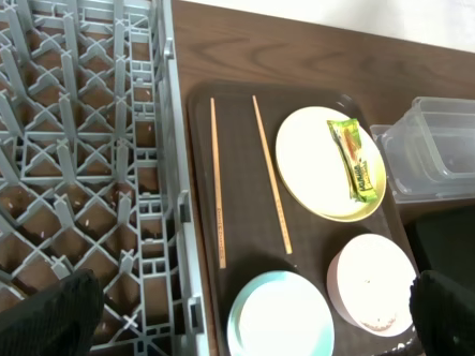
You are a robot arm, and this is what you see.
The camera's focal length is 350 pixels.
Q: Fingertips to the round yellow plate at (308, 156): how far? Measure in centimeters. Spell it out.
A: Forty-four centimetres
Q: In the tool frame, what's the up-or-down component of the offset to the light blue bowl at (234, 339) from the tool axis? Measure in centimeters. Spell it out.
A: Twenty-five centimetres down
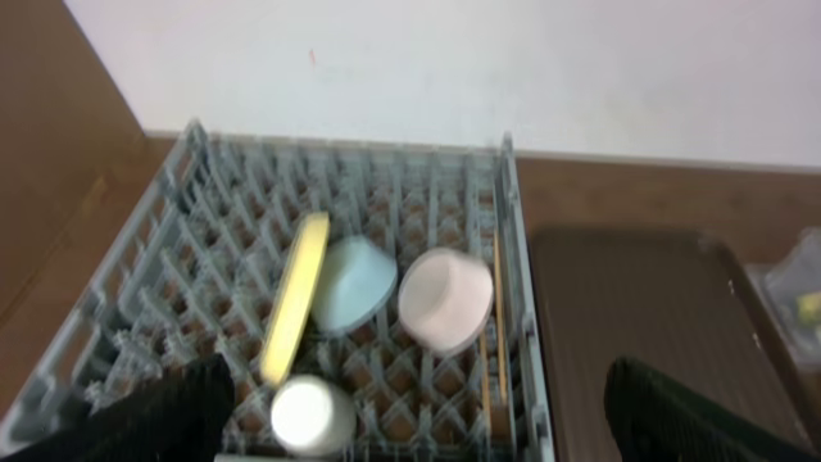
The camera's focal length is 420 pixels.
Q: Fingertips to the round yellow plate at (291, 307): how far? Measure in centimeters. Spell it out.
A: Twenty-nine centimetres
